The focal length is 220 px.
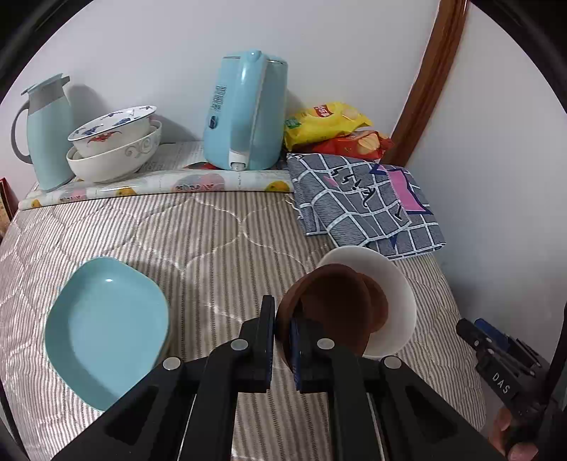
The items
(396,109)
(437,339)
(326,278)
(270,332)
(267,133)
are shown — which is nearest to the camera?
(270,332)

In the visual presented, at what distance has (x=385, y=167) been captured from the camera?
37.3 centimetres

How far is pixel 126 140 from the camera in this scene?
24.6 centimetres

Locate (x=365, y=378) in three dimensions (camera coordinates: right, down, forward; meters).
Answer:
(0.030, 0.046, 0.062)

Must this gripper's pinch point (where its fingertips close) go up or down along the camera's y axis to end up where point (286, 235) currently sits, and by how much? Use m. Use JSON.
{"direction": "up", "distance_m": 0.049}

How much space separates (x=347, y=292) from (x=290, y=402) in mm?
132

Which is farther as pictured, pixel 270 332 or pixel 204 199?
pixel 204 199

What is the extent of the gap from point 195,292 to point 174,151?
0.319m

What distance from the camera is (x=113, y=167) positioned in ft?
0.804

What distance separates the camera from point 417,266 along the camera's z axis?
1.040 feet

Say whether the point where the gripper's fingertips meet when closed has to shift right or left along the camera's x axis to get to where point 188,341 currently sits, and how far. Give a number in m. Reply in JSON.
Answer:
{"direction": "left", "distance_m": 0.091}

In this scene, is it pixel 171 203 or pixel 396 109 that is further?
pixel 396 109

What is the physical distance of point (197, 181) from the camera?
0.297m

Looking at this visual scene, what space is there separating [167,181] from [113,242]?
12.1 cm

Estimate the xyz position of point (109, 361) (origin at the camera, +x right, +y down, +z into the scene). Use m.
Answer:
(-0.166, 0.111, 0.140)

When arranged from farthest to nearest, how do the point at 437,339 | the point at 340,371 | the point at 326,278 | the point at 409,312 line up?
the point at 437,339, the point at 409,312, the point at 326,278, the point at 340,371

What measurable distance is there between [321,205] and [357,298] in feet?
0.555

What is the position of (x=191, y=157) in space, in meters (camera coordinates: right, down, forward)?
(-0.172, -0.173, 0.374)

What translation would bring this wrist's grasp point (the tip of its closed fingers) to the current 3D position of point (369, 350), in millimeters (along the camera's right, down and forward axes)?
(85, 64, 47)

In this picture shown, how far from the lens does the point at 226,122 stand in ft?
0.926

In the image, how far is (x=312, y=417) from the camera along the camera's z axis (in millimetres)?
162

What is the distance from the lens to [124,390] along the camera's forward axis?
0.422 ft

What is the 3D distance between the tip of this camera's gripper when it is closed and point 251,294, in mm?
110

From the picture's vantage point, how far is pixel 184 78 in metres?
0.306

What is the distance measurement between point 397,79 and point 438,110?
0.131 metres

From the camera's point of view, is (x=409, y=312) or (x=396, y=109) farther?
(x=396, y=109)

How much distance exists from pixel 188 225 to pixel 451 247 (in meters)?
0.551
